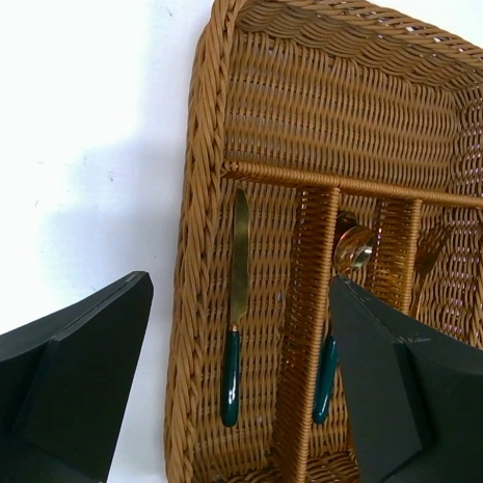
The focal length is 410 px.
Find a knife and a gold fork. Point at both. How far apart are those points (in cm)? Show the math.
Knife: at (240, 222), depth ≈ 32.1 cm
Gold fork: at (432, 243), depth ≈ 40.0 cm
Gap in the image plane ≈ 18.7 cm
Depth gap = 40.0 - 32.1 = 7.9 cm
Distance = √(gap in the image plane² + depth gap²) = √(18.7² + 7.9²) = 20.3 cm
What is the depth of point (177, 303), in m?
0.300
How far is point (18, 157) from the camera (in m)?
0.259
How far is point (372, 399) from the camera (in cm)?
9.8
